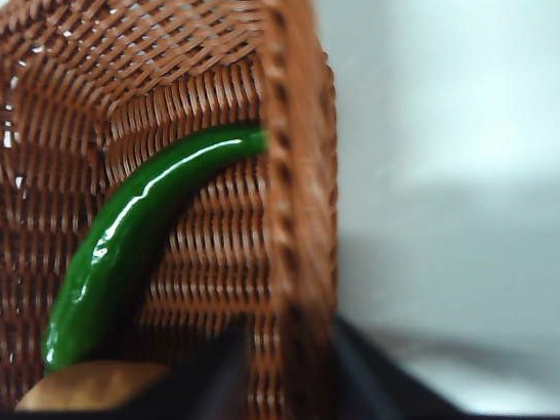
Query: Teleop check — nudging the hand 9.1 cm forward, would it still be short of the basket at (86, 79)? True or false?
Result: True.
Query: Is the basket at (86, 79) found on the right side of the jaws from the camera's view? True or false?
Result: False.
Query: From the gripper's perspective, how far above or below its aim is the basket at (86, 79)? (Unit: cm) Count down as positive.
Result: -6.0
